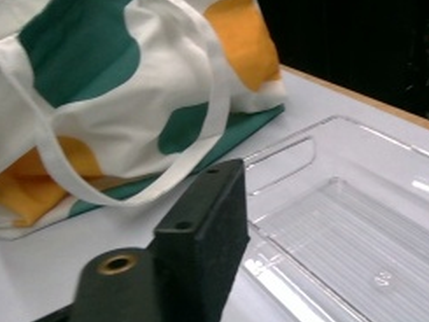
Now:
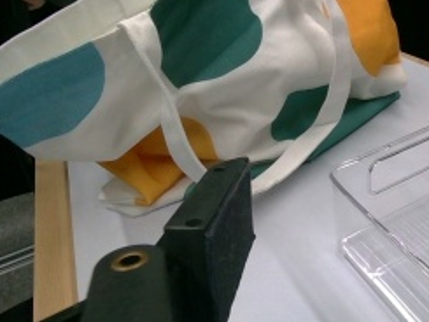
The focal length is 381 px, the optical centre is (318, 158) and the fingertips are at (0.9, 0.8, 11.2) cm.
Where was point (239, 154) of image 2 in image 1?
[125, 170]
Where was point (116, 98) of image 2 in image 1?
out of view
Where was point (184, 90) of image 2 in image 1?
[62, 109]
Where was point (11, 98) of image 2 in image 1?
out of view
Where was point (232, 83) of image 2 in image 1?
[112, 101]
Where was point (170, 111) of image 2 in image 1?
[45, 131]
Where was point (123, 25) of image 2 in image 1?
out of view
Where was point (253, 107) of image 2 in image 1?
[135, 124]
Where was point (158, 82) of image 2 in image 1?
[30, 104]
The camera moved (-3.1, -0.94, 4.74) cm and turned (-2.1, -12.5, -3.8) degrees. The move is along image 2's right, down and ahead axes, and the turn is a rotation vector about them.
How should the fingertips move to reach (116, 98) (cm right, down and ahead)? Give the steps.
Same point in image 1: out of view, so can't triangulate
Depth by eye ~ 28.6 cm
Right of the camera = (x - centre x) * depth / focal length = (116 - 318) * 28.6 / 381 = -15.2 cm
Down from the camera = (y - centre y) * depth / focal length = (98 - 158) * 28.6 / 381 = -4.5 cm
Offset = (right, down, depth) - fingertips = (-15.2, -4.5, 28.6) - (0.9, 0.8, 11.2) = (-16.1, -5.3, 17.4) cm
Between the fingers? no
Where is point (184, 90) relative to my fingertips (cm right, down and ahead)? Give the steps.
Same point in image 1: (62, 109)
Lens distortion: small, but there's too little parallax to triangulate reliably
Depth by eye ~ 31.4 cm
Right of the camera = (x - centre x) * depth / focal length = (184 - 318) * 31.4 / 381 = -11.0 cm
Down from the camera = (y - centre y) * depth / focal length = (90 - 158) * 31.4 / 381 = -5.6 cm
Offset = (right, down, depth) - fingertips = (-11.0, -5.6, 31.4) - (0.9, 0.8, 11.2) = (-11.9, -6.4, 20.2) cm
Between the fingers? no
